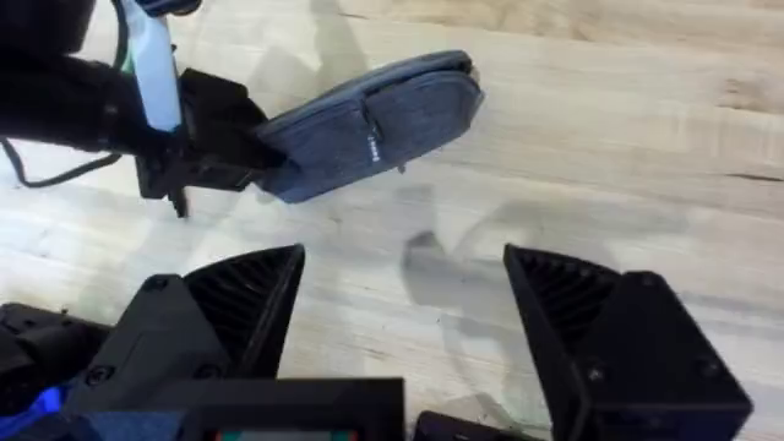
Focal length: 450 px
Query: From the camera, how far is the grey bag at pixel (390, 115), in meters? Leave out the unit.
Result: 0.375
